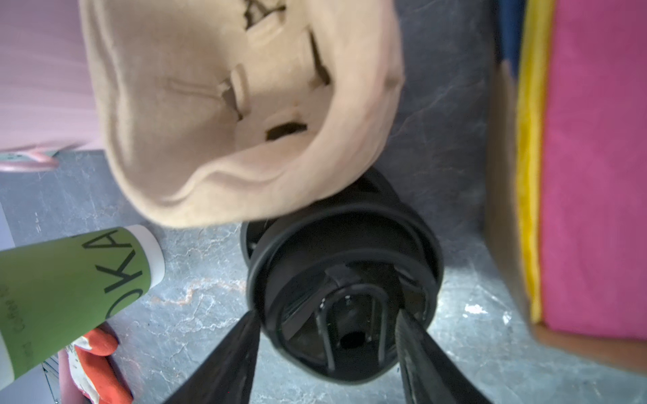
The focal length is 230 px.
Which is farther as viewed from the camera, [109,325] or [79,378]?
[79,378]

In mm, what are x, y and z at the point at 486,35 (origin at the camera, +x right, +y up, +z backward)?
(63, 59, -89)

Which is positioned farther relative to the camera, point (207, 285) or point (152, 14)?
point (207, 285)

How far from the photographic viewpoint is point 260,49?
95mm

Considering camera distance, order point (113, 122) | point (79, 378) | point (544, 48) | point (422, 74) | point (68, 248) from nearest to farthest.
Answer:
point (544, 48) → point (113, 122) → point (422, 74) → point (68, 248) → point (79, 378)

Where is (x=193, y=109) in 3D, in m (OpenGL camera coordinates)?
(-0.054, 0.033, -0.094)

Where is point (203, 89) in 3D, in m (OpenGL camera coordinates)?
(-0.052, 0.043, -0.097)

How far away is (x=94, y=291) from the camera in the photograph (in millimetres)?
169

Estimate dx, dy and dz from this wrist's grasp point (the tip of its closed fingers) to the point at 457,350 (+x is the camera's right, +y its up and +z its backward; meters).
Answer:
(0.069, -0.025, -0.024)

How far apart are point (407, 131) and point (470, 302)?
0.274 ft

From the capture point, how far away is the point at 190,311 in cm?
21.8

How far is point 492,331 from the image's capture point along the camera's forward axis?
0.110 meters

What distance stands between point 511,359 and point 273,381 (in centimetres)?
16.8

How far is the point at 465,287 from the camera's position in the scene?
11.1 cm

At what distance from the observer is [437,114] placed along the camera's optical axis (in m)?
0.101

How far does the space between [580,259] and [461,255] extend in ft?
0.192

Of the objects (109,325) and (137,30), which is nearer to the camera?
(137,30)

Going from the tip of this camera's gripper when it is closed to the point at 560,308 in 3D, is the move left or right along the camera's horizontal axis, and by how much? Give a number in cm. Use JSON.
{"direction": "right", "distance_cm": 5.5}

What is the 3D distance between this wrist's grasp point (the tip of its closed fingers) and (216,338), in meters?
0.168

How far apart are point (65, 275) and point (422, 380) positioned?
0.751ft

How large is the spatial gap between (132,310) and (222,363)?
29.3 cm

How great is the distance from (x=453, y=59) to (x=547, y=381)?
142 millimetres

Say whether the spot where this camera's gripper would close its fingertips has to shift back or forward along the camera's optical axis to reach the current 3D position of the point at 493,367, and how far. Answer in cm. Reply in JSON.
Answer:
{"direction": "forward", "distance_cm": 1.8}

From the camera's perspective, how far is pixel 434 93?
0.327 feet

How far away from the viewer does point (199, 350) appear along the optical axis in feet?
0.739

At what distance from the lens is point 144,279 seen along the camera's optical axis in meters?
0.202

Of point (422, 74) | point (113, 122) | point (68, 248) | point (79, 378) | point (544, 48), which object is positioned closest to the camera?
point (544, 48)
